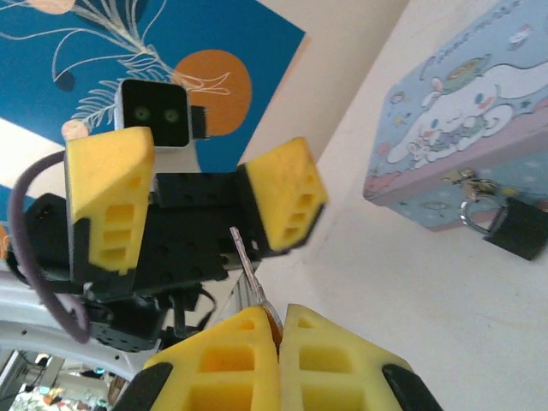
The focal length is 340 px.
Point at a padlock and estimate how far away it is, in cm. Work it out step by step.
Location: (518, 229)
Endpoints: (495, 244), (515, 199)
Size in the image = √((515 − 495)² + (244 − 199)²) = 49 px
Physical size ≈ 3.1 cm
Distance from the camera = focal length × physical size / size in the image = 340 × 3.1 / 49 = 21.5 cm
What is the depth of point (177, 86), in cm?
21.6
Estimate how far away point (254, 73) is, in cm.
65.4
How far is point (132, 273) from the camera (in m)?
0.147
